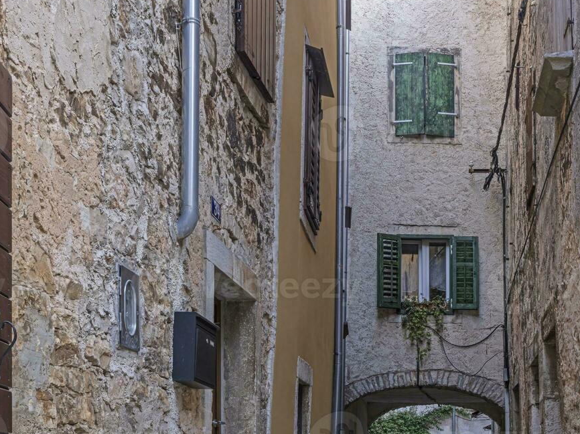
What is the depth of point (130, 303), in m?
3.791
